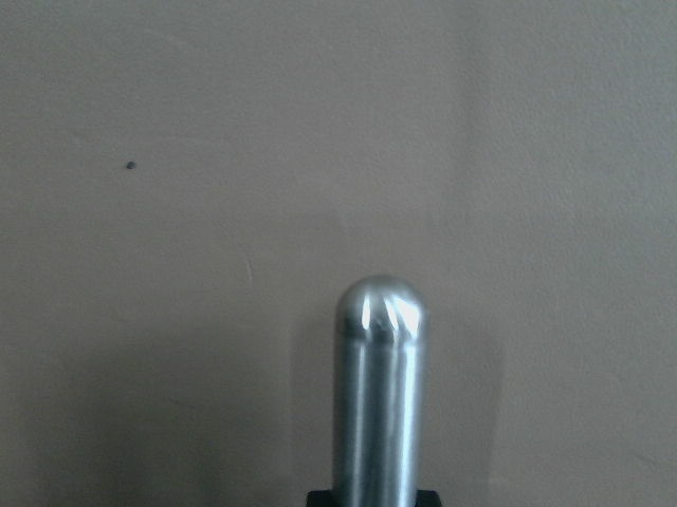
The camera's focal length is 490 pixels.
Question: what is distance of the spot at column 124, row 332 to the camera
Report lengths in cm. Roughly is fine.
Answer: Roughly 17 centimetres.

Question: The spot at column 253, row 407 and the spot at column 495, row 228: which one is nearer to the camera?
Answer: The spot at column 495, row 228.

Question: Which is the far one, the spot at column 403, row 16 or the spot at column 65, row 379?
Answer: The spot at column 65, row 379.

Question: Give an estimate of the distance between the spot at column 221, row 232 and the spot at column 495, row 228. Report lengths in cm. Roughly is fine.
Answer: Roughly 8 centimetres.

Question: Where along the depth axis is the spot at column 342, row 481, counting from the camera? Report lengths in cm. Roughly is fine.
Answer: Roughly 17 centimetres.

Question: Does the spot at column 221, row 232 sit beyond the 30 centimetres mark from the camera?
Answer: No.

